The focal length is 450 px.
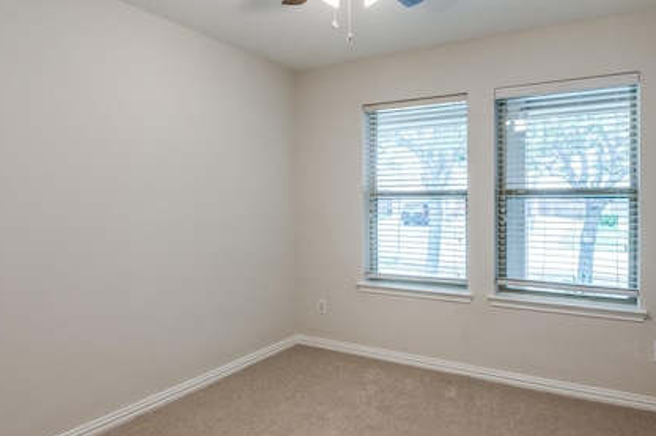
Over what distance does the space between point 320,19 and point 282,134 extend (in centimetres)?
121

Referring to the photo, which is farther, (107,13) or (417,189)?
(417,189)

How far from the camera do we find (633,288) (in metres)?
2.63

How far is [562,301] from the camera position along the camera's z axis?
9.32 feet

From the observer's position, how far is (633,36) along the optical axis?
2578 mm

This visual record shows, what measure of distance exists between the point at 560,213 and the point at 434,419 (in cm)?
156

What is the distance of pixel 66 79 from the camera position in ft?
7.92

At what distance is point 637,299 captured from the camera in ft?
8.56

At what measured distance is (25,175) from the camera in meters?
2.25

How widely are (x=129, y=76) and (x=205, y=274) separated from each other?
1.34 metres

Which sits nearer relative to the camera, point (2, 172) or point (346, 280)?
point (2, 172)

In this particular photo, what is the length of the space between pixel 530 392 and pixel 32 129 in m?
3.23

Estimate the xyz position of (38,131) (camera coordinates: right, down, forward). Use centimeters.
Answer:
(-141, -42, 230)

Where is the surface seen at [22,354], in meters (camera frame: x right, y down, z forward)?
(-1.45, 0.66, 2.24)

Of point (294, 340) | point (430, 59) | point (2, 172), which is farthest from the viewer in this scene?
point (294, 340)

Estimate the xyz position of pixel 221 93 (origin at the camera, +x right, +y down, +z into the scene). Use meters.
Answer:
(-0.75, -0.89, 3.27)

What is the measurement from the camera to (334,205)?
12.4 ft

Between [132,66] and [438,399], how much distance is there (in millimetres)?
2746

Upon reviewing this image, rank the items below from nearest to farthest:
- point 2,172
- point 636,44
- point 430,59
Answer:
point 2,172 → point 636,44 → point 430,59

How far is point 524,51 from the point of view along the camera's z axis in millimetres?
2913

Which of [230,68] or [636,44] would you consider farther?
[230,68]

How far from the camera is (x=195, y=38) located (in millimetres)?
3074

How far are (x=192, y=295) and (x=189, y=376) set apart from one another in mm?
543
